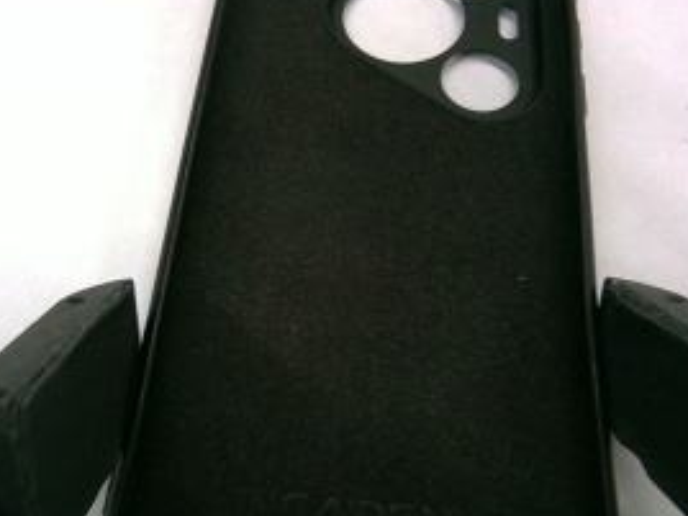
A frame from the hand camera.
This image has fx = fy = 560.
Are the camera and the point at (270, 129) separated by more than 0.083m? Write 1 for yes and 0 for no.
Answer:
1
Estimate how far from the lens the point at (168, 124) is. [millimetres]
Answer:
Approx. 119mm.
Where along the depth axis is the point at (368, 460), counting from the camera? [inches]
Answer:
Approx. 3.4in.
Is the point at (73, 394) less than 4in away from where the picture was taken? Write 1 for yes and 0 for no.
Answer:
1
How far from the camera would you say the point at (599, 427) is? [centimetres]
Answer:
Approx. 8.9cm.
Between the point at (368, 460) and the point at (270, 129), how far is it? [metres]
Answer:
Approx. 0.064m.
